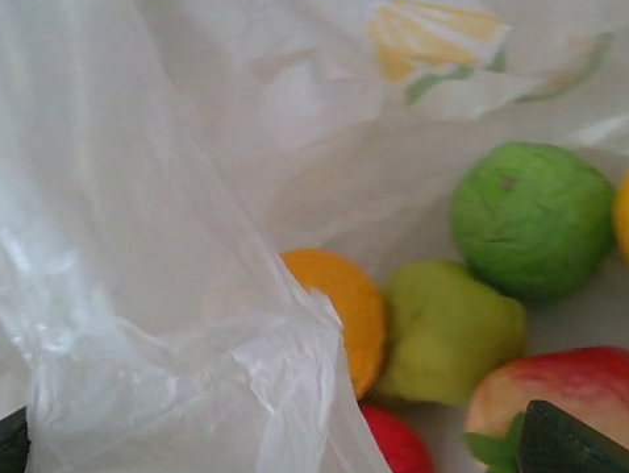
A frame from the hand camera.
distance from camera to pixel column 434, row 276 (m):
0.218
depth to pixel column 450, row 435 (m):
0.223
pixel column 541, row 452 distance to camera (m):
0.084
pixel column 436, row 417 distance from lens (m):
0.228
